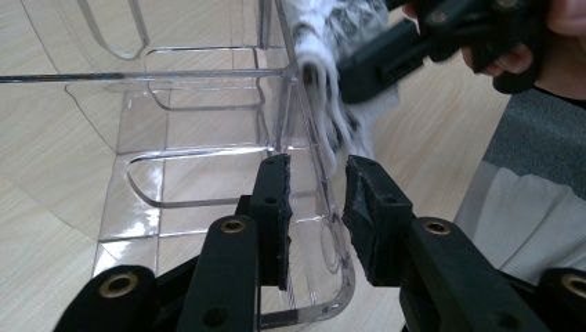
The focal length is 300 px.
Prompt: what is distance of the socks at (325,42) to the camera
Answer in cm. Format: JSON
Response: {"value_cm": 12.8}

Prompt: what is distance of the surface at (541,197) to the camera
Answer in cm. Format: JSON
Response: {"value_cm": 32.3}

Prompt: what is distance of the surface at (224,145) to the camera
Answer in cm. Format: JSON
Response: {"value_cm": 25.9}

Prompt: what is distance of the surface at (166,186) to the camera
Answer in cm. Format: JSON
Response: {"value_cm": 23.7}

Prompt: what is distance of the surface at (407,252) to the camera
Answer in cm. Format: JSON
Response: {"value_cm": 7.6}

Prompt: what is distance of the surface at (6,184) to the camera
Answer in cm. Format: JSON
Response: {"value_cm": 22.7}

